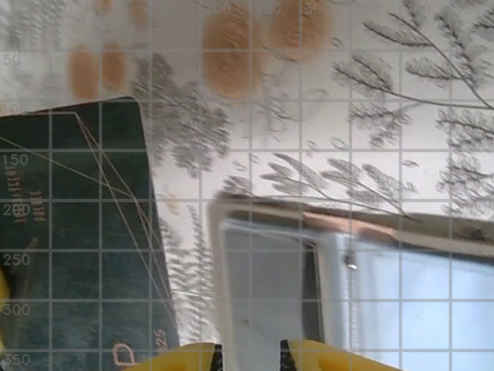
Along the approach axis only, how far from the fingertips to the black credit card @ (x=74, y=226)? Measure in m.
0.039 m

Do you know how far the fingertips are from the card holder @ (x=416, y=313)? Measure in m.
0.096 m

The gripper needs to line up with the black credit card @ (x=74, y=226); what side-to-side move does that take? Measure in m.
left 0.042 m

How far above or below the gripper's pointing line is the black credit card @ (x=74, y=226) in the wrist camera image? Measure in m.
up 0.005 m

